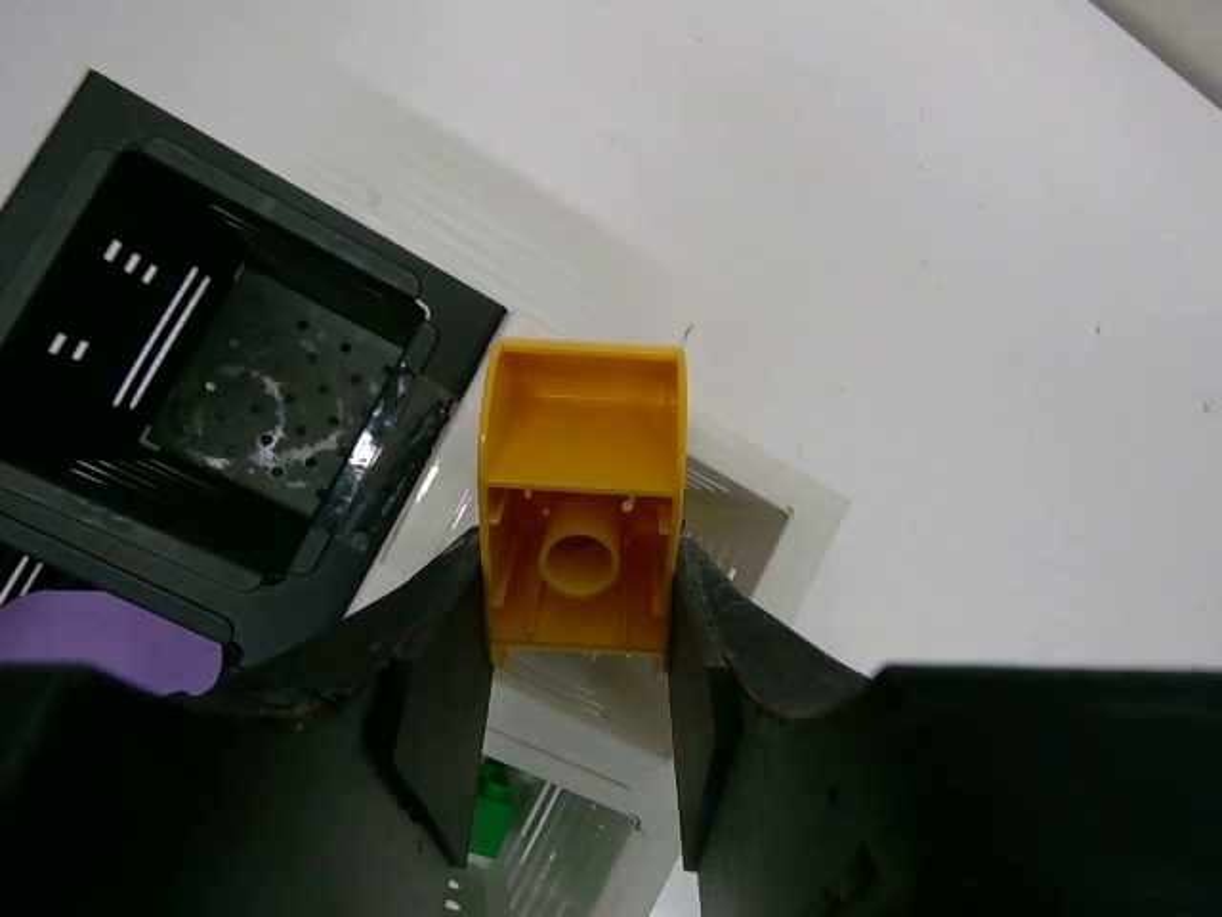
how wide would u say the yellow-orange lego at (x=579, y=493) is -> 3.3 cm
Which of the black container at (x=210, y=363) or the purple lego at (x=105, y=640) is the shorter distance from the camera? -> the purple lego
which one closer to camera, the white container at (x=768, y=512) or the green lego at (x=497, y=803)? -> the white container
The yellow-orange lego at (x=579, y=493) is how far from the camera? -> 13.4 cm
